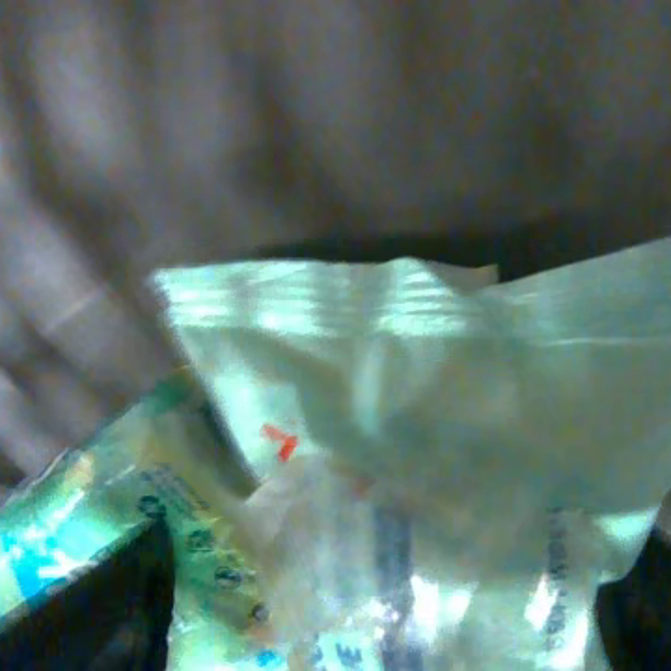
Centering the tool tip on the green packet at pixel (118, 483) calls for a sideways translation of 1.5in left.
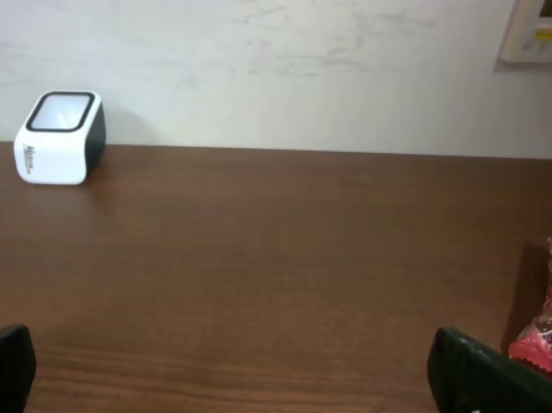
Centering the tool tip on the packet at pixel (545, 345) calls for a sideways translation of 8.4in right.
